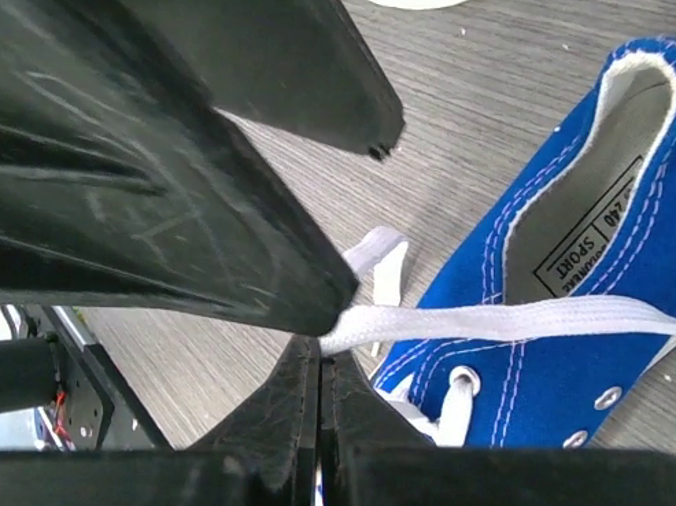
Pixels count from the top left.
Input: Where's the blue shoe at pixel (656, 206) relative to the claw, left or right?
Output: Right.
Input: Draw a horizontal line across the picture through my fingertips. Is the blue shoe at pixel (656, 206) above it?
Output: Yes.
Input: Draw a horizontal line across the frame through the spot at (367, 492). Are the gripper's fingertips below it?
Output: No.
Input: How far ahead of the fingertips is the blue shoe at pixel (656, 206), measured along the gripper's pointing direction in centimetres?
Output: 0.9 centimetres.
